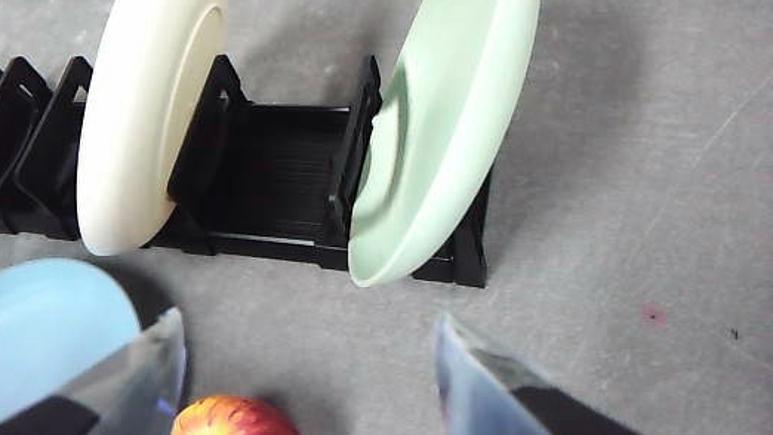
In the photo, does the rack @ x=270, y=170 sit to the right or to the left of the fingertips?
left
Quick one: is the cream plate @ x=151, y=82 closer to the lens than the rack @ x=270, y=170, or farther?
closer
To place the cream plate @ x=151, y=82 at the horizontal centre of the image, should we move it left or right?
right
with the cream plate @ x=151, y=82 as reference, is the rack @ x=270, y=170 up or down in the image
down
